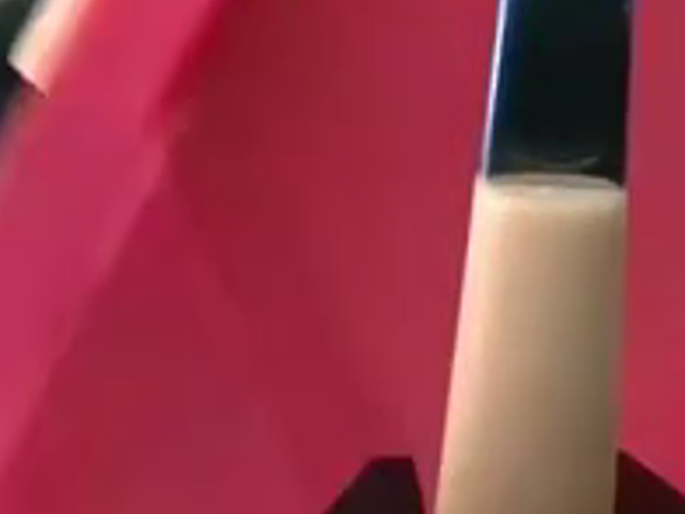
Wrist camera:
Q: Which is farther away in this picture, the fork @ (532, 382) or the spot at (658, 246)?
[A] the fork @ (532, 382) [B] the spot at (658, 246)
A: [B] the spot at (658, 246)
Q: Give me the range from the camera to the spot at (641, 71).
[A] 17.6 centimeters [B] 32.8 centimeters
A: [A] 17.6 centimeters
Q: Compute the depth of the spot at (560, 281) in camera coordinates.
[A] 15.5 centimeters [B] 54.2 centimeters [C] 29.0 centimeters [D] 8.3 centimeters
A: [D] 8.3 centimeters
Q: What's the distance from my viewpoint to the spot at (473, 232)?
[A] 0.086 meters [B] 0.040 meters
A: [A] 0.086 meters
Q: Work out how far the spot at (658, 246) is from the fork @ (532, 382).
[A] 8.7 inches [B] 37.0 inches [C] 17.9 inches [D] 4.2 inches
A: [D] 4.2 inches
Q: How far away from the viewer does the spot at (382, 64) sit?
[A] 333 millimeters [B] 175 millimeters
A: [B] 175 millimeters
